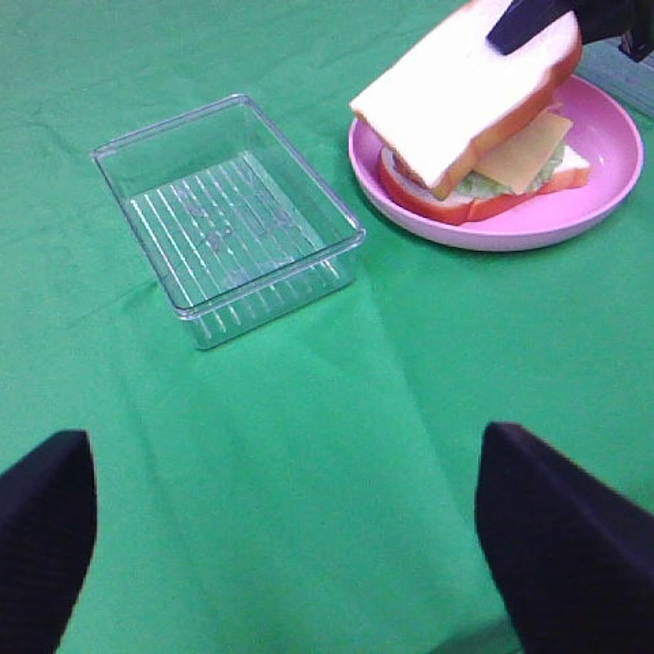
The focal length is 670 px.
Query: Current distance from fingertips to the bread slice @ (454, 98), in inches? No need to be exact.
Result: Estimated at 14 in.
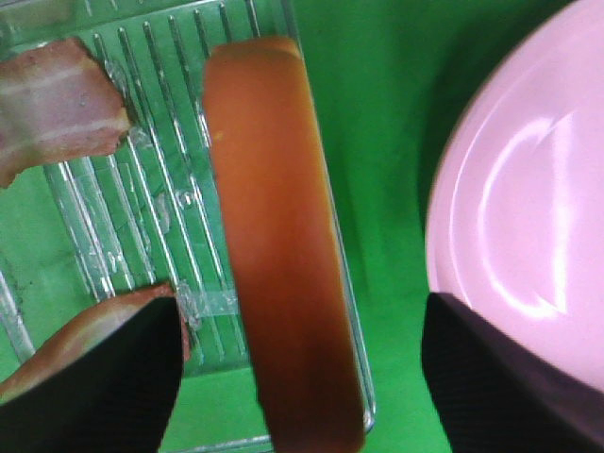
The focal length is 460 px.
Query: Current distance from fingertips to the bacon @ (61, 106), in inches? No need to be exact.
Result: Estimated at 6 in.
